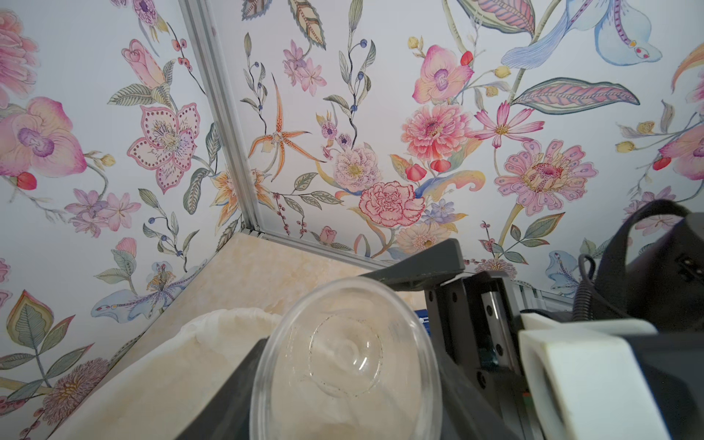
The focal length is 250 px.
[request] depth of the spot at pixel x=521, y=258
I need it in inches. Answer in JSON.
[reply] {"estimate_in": 22.8}
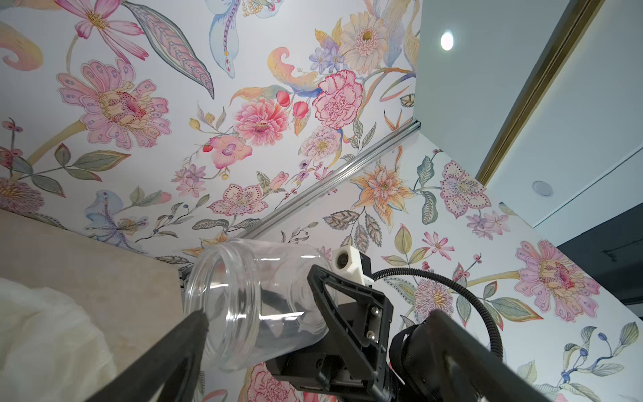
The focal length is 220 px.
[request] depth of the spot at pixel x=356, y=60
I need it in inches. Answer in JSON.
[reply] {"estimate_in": 21.5}
